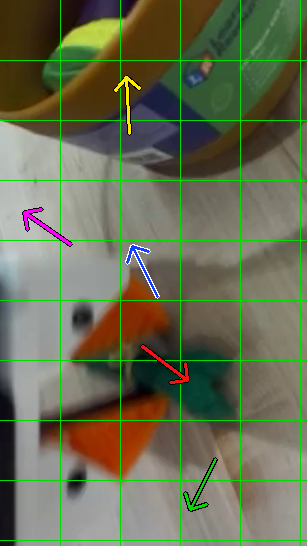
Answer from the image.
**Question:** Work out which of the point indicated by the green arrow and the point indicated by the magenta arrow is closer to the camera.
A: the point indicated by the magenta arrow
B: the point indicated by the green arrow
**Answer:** B

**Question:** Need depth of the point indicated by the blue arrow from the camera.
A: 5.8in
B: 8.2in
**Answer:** B

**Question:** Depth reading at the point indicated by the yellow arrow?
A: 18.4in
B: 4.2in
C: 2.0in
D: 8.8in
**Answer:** B

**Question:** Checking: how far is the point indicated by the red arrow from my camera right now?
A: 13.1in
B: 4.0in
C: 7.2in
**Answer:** C

